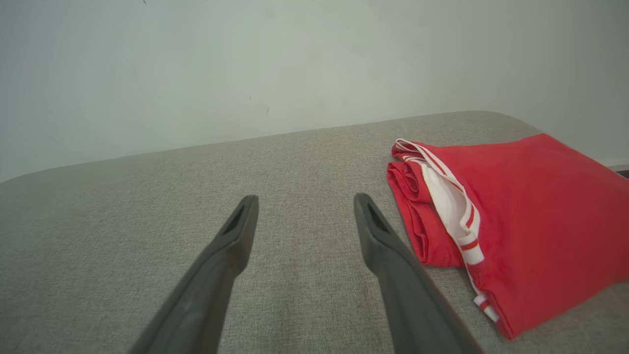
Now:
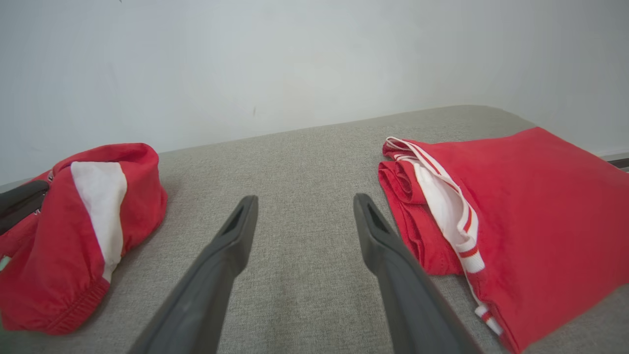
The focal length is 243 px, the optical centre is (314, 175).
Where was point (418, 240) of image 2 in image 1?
[423, 234]
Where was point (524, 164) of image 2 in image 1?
[527, 168]
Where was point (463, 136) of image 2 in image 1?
[470, 140]
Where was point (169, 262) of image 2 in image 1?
[191, 248]
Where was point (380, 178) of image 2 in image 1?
[389, 177]
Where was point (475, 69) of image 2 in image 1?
[486, 75]
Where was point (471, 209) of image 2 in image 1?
[473, 207]
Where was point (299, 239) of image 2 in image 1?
[311, 230]
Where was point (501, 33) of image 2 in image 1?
[512, 41]
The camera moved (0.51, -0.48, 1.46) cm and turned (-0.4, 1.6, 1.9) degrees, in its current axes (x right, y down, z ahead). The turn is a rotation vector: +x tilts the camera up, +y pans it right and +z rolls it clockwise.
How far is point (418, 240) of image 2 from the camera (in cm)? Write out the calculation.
Same point in image 1: (423, 234)
Lens distortion: small
Corrected for the turn = (423, 234) rotated by (0.4, -1.6, -1.9) degrees = (417, 228)
Parallax in y = 228 − 240 = -12 px
Pixels from centre = 228 − 175 = 53 px
Depth = (focal length × move down − pixels from centre × move ahead) ÷ parallax = (243 × (-0.48) − 53 × 1.46) ÷ (-12) = (-116.64 − 77.38) ÷ (-12) = -194.02 ÷ (-12) = 16.2 cm
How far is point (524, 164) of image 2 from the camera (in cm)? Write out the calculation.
Same point in image 1: (527, 168)
Lens distortion: small
Corrected for the turn = (527, 168) rotated by (0.4, -1.6, -1.9) degrees = (515, 160)
Parallax in x = 515 − 524 = -9 px, too small to triangulate
Estimated depth ≈ 19.4 cm
